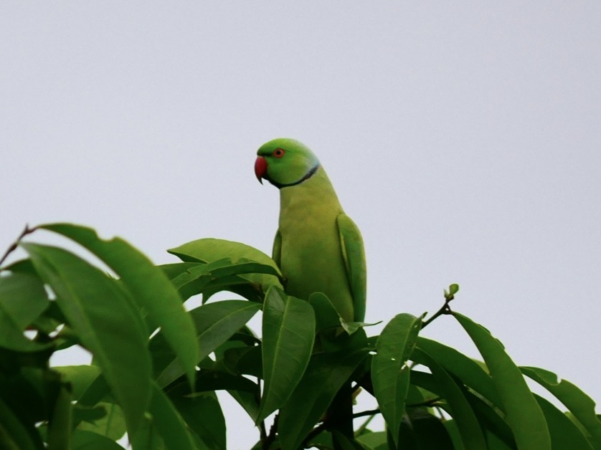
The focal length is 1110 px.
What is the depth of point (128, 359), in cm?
54.3
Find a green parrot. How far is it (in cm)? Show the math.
Location: (313, 230)
Edge pixels: (276, 140), (351, 320)
Size in the image = sqrt((351 - 276)**2 + (320 - 140)**2) = 195 px
Actual size ~ 17.0 cm
Depth = focal length * actual size / size in the image = 1110 * 17.0 / 195 = 96.8 cm
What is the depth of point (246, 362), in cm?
77.0
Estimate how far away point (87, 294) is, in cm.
55.0
